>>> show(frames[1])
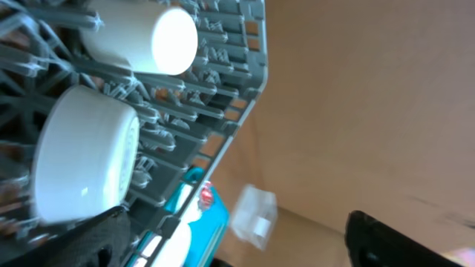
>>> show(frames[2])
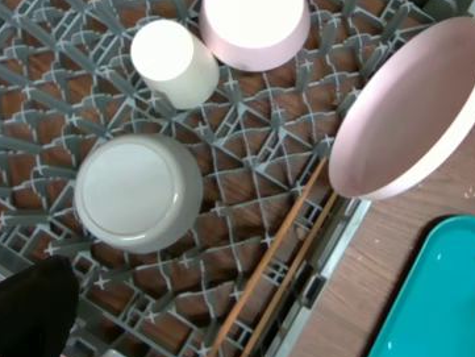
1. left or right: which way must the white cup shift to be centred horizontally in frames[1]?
Right.
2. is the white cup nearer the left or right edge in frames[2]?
Left.
